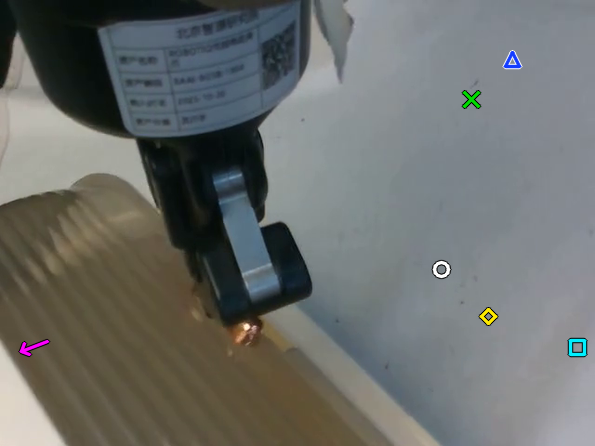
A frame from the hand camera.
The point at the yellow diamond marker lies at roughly 486 mm from the camera.
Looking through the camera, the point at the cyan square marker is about 464 mm away.
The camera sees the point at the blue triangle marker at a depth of 659 mm.
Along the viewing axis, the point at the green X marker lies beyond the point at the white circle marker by 115 mm.
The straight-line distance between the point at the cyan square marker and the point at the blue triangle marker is 347 mm.
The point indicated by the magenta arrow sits 223 mm from the camera.
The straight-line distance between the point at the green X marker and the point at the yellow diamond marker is 259 mm.
